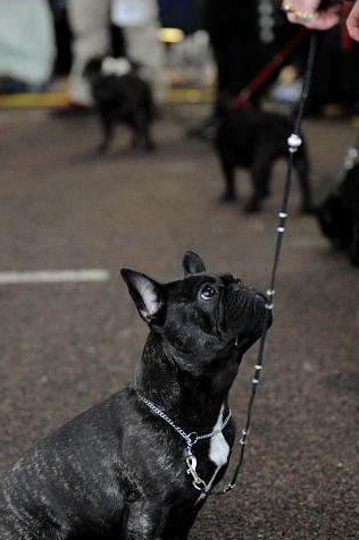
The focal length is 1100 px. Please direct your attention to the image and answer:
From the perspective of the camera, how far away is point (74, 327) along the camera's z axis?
4442 mm

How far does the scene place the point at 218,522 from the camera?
9.36 feet

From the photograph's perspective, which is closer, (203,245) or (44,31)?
(203,245)

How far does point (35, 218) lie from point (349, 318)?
2.51 m

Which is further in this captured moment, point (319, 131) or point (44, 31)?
point (44, 31)

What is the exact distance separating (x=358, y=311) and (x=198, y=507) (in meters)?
2.14

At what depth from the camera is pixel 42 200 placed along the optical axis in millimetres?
6846

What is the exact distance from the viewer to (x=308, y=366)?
3950 millimetres

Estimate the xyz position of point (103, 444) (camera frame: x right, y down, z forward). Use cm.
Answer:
(-17, 39, 245)

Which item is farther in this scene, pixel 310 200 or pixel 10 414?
pixel 310 200

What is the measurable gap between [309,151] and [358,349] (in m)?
3.85

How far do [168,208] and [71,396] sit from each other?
2.95 meters

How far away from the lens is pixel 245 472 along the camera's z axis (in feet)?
10.3

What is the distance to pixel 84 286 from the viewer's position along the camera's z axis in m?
5.00

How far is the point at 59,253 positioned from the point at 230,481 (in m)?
2.70

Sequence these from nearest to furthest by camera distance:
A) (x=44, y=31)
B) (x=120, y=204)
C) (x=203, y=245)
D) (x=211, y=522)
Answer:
1. (x=211, y=522)
2. (x=203, y=245)
3. (x=120, y=204)
4. (x=44, y=31)

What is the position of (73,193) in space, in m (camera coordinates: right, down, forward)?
(-0.68, -0.49, 7.02)

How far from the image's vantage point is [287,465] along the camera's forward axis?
10.4ft

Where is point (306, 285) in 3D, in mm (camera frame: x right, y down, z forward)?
(565, 69, 4924)

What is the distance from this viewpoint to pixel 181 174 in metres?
7.51

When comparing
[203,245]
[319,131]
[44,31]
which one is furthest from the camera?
[44,31]

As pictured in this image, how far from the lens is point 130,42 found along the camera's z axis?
9288 millimetres

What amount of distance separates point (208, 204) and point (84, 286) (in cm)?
174
